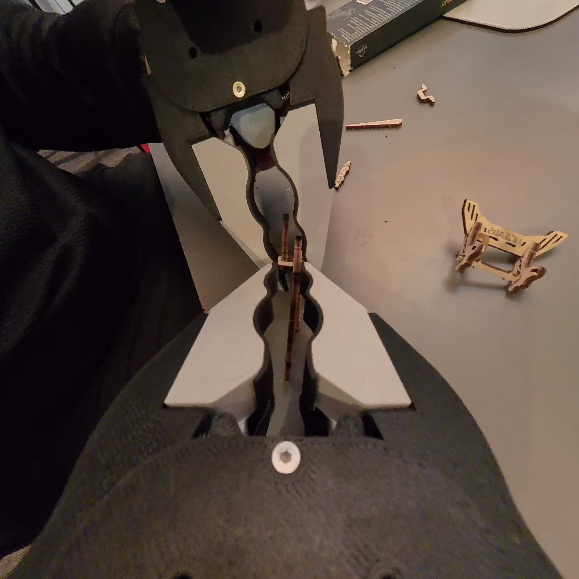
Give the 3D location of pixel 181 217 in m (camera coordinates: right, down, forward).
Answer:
(-0.118, -0.079, 0.267)

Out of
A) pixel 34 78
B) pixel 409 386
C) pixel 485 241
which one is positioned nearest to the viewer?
pixel 409 386

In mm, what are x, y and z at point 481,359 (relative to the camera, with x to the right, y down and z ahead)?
(106, 39, 135)

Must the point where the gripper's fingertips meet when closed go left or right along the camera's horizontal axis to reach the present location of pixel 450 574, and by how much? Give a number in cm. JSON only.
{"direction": "right", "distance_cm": 2.4}

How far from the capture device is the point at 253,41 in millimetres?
105

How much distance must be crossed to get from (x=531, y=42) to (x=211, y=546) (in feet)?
1.34

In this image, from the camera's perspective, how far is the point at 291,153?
0.419ft

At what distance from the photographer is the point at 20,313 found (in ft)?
0.48

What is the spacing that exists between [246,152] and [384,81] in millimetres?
240

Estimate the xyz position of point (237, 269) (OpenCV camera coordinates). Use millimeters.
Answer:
(-46, -17, 214)

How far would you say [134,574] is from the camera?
3.6cm

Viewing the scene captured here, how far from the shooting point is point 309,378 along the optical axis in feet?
0.24

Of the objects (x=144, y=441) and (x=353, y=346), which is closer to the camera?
(x=144, y=441)

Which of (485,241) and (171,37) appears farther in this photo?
(485,241)

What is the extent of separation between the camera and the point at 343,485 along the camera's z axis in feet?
0.15

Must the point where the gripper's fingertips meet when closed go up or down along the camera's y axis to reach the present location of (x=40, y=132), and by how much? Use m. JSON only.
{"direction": "up", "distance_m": 0.146}

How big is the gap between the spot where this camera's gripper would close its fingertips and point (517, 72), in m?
0.28

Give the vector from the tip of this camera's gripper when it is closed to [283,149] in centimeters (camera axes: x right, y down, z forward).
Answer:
(-0.4, -5.9, -2.5)

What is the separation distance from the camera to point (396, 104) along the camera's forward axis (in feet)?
0.81

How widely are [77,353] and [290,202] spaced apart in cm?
21.7

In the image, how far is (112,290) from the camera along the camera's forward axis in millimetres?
218

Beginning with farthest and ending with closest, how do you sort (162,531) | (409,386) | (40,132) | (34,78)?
1. (40,132)
2. (34,78)
3. (409,386)
4. (162,531)

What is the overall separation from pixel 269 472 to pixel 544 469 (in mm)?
143

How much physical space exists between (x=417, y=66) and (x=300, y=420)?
366 millimetres

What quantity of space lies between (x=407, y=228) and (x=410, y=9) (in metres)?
0.28

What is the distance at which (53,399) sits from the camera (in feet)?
0.60

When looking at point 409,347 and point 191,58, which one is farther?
point 191,58
